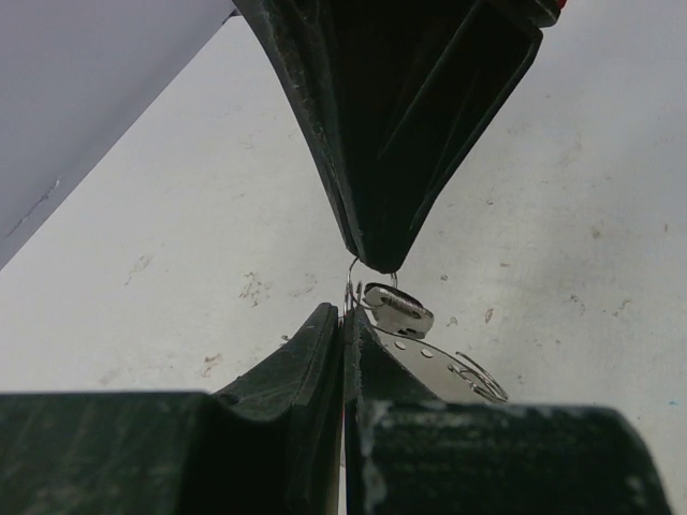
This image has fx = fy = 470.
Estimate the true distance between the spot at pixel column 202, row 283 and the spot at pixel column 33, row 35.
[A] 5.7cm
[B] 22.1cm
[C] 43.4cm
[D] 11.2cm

C

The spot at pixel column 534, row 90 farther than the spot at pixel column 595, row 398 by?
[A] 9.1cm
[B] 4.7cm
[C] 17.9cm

C

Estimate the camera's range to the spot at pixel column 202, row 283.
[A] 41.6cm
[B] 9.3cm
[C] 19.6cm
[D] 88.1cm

A

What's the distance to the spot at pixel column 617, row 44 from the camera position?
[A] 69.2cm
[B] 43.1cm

B

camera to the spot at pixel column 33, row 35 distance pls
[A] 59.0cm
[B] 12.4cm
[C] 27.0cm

A

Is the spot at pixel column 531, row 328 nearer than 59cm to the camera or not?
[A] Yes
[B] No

A

